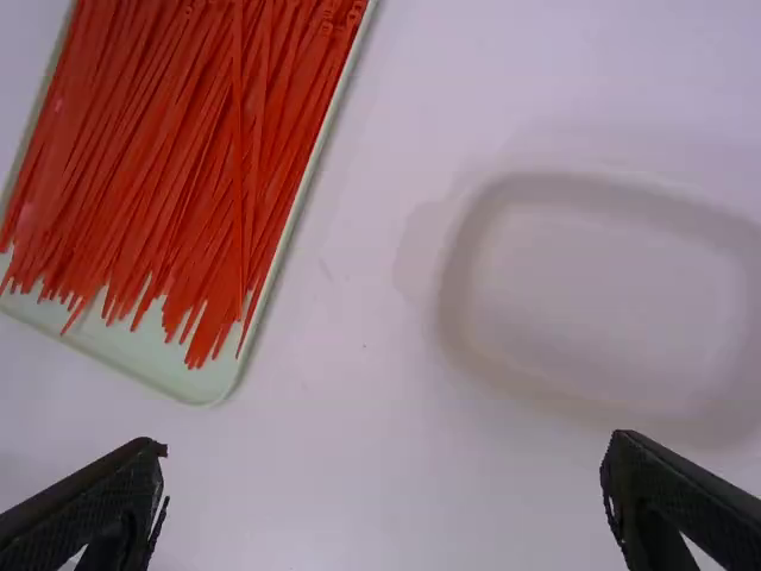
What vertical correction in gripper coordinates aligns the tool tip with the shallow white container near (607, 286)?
down 48 mm
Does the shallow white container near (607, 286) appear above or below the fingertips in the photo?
above
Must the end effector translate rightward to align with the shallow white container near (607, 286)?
yes
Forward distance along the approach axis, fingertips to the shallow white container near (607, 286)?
roughly 187 mm
